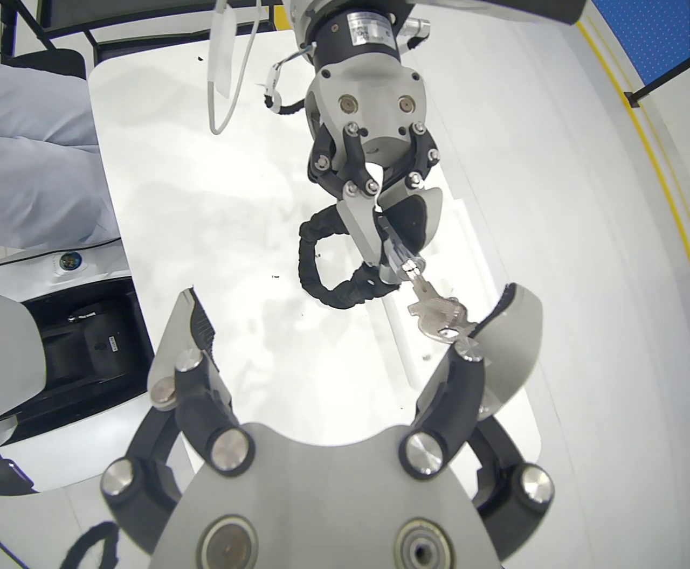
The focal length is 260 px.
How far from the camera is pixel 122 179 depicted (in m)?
0.41

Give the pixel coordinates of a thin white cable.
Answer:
[221, 64]

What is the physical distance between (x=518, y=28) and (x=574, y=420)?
7.997ft

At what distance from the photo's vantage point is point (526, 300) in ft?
0.28

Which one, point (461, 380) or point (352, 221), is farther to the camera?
point (352, 221)

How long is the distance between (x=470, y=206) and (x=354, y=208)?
1.31m

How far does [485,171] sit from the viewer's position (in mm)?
1318

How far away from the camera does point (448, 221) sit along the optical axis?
48.3 cm

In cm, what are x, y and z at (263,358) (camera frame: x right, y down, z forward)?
(-12.0, 13.9, 42.1)

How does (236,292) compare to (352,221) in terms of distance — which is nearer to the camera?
(352,221)

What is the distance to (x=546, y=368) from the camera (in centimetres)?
122.1

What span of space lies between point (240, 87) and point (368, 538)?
1.984ft

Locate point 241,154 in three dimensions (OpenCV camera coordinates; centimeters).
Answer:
(-16.9, -20.8, 45.3)

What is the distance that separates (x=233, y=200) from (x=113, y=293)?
500 mm

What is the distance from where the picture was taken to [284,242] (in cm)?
45.0

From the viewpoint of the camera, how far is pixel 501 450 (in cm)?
7.3

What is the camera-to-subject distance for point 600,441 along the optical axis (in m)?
1.23

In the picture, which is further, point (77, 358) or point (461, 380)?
point (77, 358)
